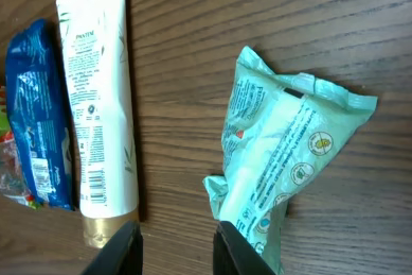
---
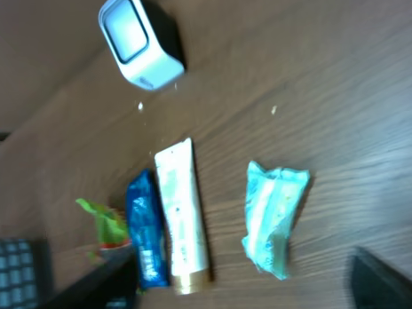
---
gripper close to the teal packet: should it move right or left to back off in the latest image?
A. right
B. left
B

